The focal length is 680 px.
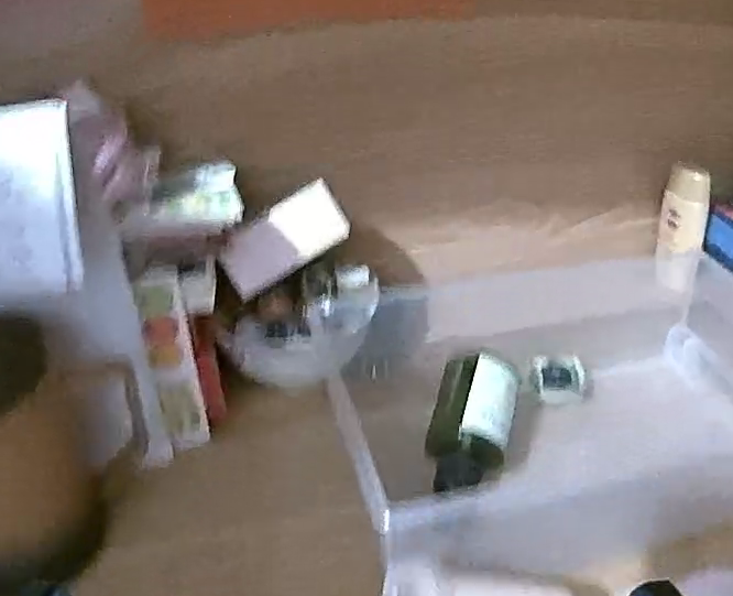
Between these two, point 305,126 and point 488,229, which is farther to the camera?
point 488,229

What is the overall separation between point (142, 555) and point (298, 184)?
0.254 m

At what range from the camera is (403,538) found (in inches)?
9.30

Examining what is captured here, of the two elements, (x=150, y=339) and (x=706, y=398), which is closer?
(x=150, y=339)

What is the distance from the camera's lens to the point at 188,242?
33.2 cm

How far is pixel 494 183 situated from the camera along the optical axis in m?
0.483

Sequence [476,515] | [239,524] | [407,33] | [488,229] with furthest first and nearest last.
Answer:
[488,229] > [407,33] > [239,524] > [476,515]

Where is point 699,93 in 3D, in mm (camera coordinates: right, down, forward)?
(269, -176, 490)

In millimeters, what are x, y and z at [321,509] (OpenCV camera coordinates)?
(-22, 106, 330)

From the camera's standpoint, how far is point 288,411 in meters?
0.403

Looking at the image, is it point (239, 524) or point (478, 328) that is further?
point (478, 328)

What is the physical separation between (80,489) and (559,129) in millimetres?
397

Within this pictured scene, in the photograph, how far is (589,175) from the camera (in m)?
0.501

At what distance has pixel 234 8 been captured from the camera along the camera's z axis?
381 millimetres

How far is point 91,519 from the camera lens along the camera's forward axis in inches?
11.79

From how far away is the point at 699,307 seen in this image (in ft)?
1.343

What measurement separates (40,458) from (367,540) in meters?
0.157

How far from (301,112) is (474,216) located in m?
0.149

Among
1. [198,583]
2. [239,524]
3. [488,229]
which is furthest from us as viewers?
[488,229]

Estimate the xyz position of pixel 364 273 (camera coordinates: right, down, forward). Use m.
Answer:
(-0.001, -0.015, 0.422)

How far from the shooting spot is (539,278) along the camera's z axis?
386 mm

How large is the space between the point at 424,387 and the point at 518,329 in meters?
0.067

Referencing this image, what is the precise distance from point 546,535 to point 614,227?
1.107ft
